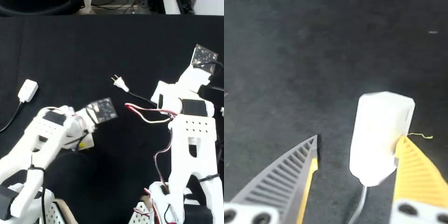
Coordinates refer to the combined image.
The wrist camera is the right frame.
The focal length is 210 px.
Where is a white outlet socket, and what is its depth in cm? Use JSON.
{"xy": [380, 132], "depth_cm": 12.4}
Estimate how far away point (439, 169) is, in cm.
14.7
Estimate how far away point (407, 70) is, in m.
0.141
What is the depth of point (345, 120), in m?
0.162
